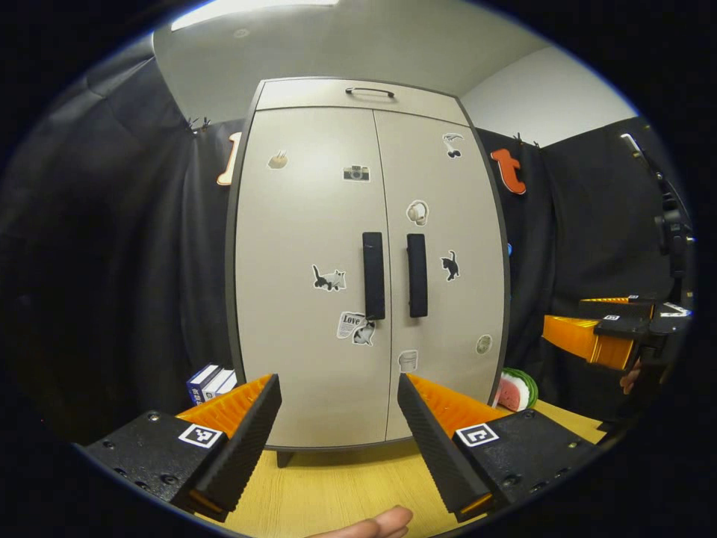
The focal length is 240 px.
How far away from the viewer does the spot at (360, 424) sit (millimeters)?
380
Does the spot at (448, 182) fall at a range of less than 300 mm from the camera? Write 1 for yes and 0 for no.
0
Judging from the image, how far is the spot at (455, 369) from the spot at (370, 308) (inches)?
9.8
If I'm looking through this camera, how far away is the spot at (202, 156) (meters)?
0.732
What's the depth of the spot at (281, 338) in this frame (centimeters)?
35.1
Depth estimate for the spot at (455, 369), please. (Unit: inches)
16.2
